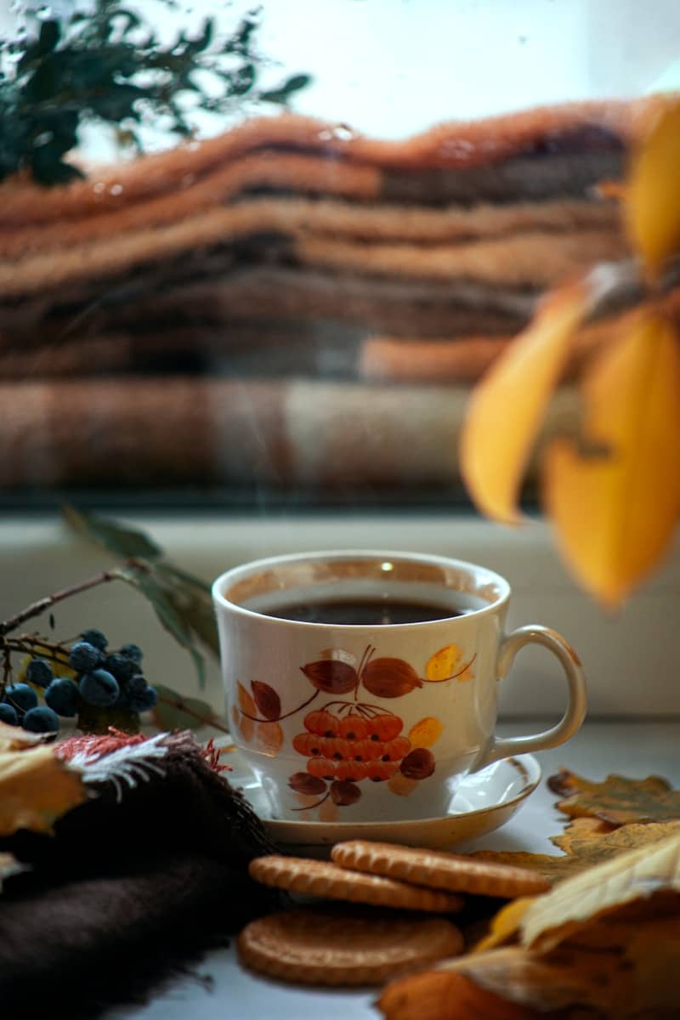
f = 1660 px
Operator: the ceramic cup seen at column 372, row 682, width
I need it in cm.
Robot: 8.2
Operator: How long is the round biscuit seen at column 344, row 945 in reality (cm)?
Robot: 5.9
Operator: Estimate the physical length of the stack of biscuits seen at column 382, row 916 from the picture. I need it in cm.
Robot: 8.3
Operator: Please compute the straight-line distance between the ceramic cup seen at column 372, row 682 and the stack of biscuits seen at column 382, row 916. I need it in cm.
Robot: 7.3
